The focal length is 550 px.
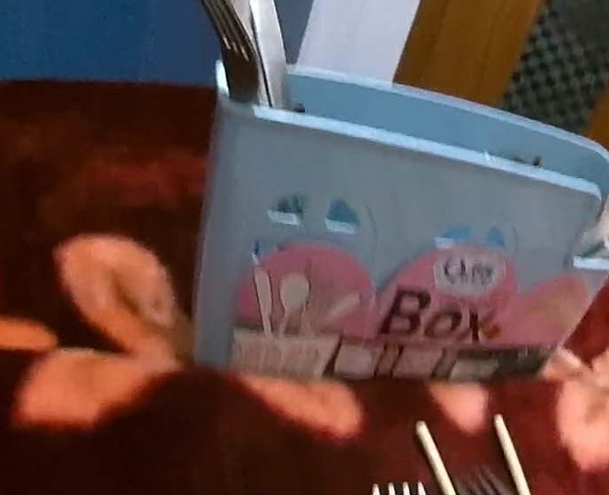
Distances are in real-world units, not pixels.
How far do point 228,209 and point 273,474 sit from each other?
9.3 cm

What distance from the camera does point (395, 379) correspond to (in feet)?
0.766

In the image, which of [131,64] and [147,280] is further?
[131,64]

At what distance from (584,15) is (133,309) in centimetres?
144.9

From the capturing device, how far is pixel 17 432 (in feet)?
0.553

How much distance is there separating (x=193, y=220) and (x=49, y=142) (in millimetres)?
137

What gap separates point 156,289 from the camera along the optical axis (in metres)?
0.258

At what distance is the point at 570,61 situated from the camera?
1.315 metres

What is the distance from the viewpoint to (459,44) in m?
1.416

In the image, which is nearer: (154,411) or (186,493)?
(186,493)

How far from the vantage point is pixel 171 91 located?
1.501 feet

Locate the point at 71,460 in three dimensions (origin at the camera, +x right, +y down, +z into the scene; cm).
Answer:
(-8.2, 6.9, 16.5)

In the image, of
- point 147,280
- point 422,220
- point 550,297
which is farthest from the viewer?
point 147,280

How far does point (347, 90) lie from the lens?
22.1 cm

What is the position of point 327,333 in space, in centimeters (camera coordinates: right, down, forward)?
(0.9, 3.4, 21.4)

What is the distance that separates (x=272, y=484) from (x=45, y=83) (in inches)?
16.26

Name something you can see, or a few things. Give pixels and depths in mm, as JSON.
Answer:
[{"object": "light blue utensil box", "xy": [392, 247], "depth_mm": 193}]

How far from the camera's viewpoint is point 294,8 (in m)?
1.406
